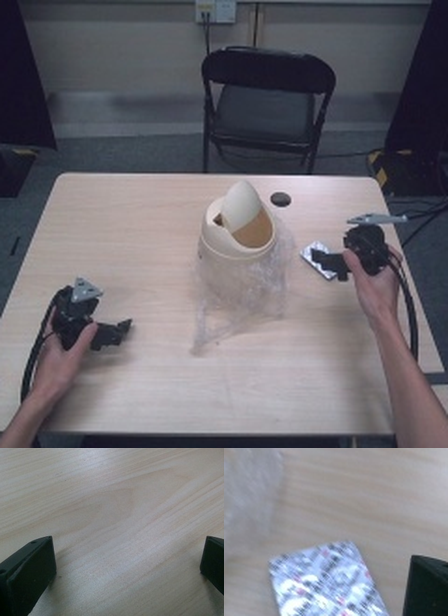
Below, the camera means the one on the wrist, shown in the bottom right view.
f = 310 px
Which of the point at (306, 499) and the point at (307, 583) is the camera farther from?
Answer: the point at (306, 499)
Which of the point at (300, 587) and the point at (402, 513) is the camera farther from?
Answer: the point at (402, 513)
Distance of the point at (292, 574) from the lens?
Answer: approx. 0.185 m
